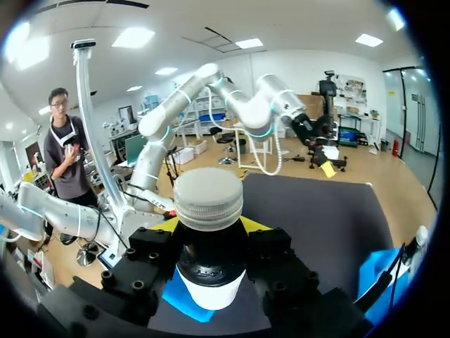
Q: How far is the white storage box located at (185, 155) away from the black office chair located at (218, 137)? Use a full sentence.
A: Going straight from the white storage box located at (185, 155) to the black office chair located at (218, 137) covers 75.2 centimeters.
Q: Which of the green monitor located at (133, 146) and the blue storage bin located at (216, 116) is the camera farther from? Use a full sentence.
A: For the green monitor located at (133, 146) versus the blue storage bin located at (216, 116), the deeper object is the blue storage bin.
